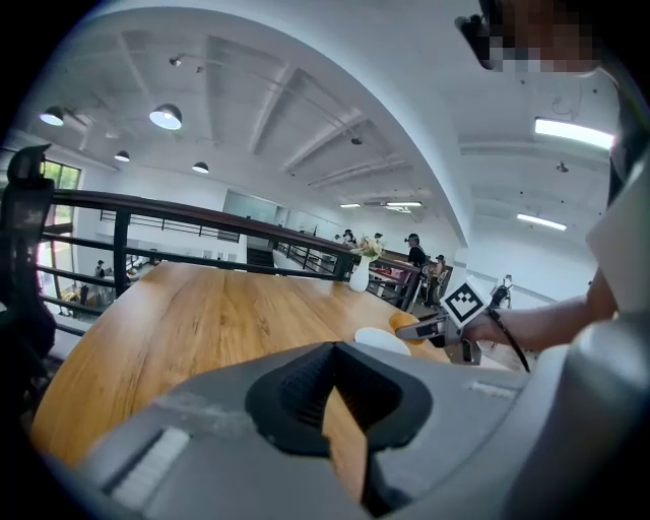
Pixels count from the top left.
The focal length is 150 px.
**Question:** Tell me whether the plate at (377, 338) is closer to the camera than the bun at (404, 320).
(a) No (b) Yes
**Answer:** a

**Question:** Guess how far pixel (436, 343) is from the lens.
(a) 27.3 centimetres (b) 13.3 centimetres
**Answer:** a

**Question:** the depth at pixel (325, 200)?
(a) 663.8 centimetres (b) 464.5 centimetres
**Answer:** a

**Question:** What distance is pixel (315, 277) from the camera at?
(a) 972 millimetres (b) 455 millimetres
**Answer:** a

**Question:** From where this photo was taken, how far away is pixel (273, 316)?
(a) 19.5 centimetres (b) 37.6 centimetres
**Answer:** b

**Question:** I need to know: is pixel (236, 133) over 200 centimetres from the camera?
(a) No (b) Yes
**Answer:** b

